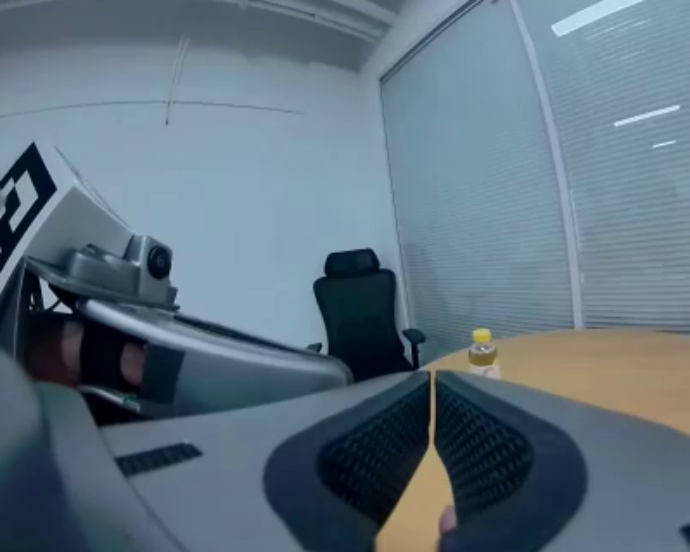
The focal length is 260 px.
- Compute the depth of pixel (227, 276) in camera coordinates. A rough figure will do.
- roughly 159 centimeters
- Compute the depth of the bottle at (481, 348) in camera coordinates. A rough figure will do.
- roughly 52 centimeters
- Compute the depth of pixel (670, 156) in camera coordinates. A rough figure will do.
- roughly 32 centimeters
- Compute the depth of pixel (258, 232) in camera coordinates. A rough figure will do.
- roughly 164 centimeters
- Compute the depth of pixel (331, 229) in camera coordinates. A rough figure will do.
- roughly 177 centimeters
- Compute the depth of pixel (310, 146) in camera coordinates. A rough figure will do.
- roughly 171 centimeters
